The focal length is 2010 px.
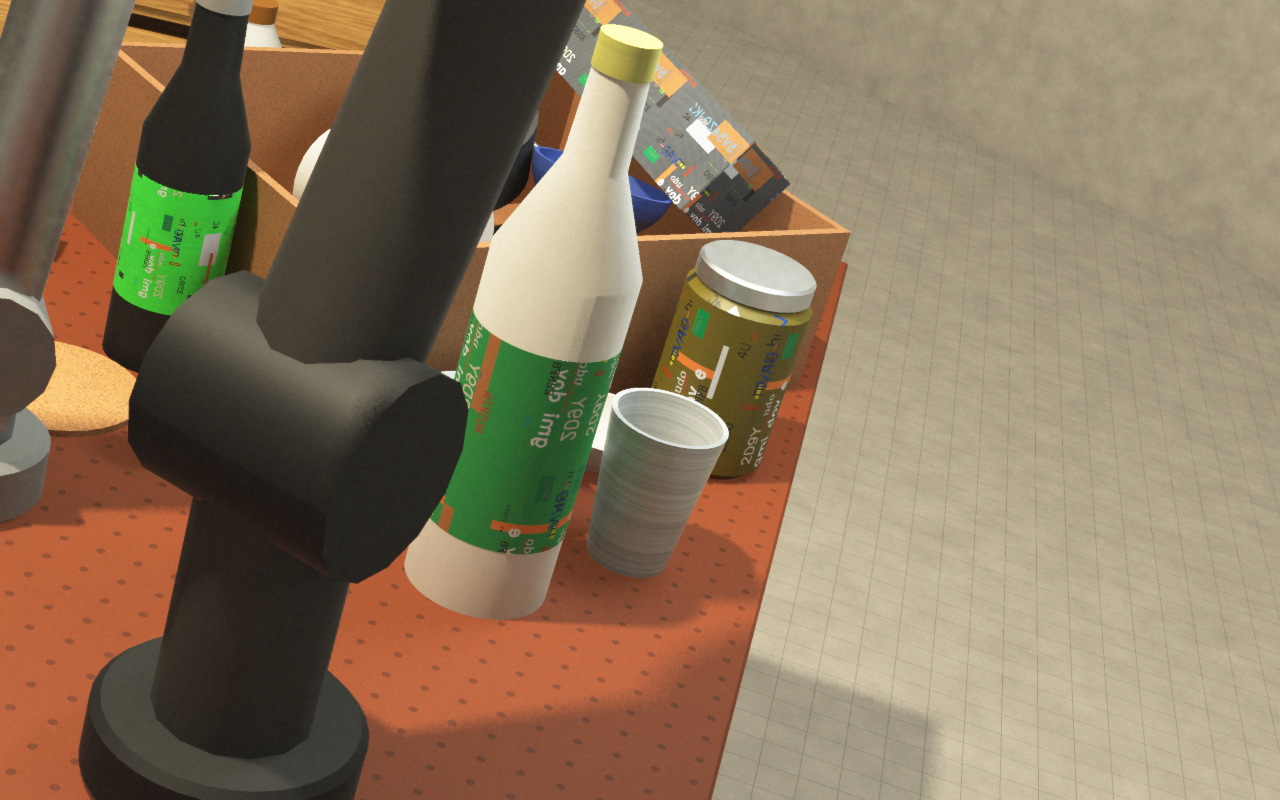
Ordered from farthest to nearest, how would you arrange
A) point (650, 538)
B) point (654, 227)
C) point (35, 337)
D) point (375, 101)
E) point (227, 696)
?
point (654, 227), point (650, 538), point (35, 337), point (227, 696), point (375, 101)

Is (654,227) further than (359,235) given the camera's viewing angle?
Yes

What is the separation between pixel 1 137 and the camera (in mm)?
896

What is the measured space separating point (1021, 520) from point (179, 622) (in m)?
2.150

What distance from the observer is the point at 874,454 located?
9.456 ft

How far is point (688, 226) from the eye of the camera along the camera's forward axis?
145.1cm

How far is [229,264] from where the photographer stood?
1172 millimetres

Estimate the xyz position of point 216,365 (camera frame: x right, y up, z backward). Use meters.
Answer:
(-0.158, 0.013, -0.751)

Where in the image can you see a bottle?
[542,354]

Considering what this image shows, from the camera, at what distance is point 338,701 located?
865 mm

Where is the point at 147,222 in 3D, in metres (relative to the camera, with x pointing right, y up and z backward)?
(-0.273, 0.098, -1.113)

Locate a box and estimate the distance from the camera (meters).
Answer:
(683,133), 1.333 meters

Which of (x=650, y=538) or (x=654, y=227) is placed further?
(x=654, y=227)

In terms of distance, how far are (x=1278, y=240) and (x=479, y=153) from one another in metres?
3.722

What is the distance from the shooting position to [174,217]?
3.634ft

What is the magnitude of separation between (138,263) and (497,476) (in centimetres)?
27.6

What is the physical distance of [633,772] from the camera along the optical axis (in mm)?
940

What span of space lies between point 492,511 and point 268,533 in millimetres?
243

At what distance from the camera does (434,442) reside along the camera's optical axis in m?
0.780
